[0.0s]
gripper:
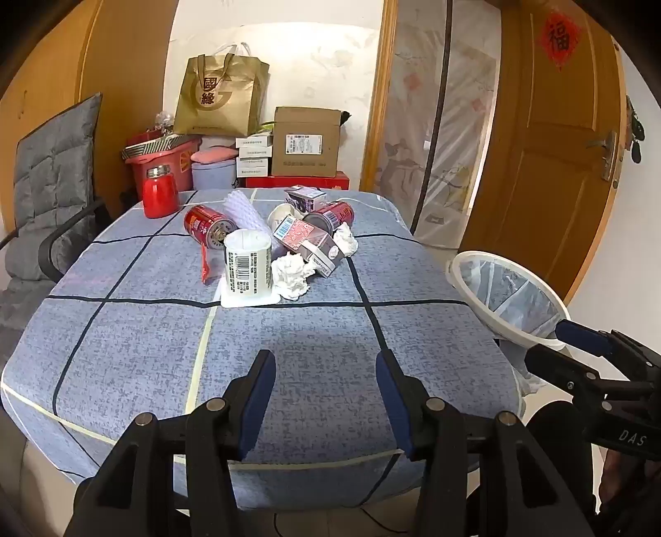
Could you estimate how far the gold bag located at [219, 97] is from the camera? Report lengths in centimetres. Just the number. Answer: 60.9
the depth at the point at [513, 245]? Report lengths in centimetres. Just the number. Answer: 96.2
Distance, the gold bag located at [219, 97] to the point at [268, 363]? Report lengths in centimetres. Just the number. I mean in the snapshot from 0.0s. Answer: 90.0
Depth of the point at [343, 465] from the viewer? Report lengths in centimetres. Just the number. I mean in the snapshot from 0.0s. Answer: 15.2
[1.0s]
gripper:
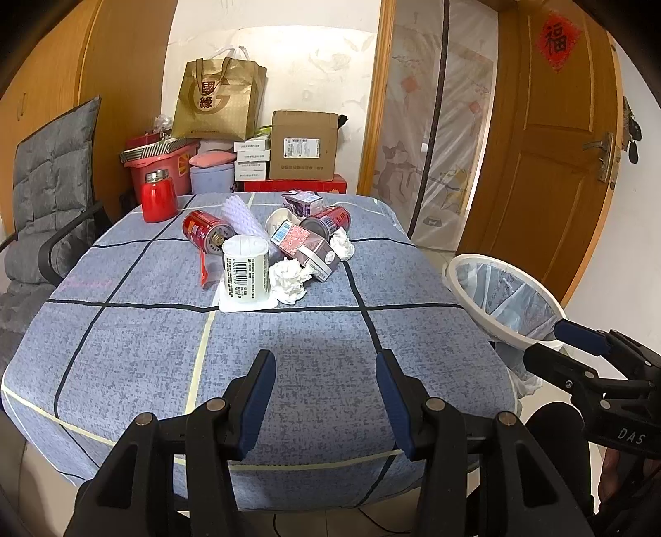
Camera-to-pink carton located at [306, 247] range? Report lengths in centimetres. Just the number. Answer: 27.2
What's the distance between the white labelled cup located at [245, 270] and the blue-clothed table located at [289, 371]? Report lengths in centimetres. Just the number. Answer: 10.1
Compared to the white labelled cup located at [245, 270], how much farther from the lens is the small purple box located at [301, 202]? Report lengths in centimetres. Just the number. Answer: 17.2
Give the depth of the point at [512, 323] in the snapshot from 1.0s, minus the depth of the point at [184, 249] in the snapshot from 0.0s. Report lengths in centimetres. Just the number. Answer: 9.0
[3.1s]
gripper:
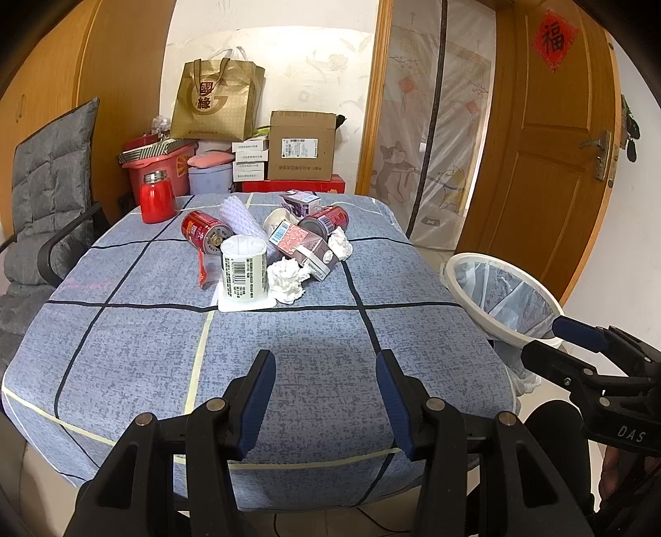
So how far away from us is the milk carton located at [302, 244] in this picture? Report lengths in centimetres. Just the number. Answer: 27.5
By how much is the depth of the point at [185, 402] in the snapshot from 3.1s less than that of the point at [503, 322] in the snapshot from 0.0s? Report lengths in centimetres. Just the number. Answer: 10.1
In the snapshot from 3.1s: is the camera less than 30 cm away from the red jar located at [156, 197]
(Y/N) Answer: N
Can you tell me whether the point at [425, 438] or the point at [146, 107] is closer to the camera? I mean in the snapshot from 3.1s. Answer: point at [425, 438]
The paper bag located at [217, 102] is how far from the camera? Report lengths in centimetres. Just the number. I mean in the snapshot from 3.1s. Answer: 61.8
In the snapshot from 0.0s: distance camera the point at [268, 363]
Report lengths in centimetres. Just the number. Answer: 10.5
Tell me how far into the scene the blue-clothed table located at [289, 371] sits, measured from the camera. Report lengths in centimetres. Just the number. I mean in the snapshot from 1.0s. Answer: 19.3
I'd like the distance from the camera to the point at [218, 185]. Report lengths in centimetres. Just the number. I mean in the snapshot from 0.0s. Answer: 83.3
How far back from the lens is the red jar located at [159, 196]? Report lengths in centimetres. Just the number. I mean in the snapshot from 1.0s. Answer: 40.4
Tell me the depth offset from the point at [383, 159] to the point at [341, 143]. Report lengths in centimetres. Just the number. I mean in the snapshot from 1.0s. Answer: -29.4
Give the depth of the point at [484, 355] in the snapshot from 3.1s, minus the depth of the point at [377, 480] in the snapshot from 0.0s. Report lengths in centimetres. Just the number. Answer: 4.4
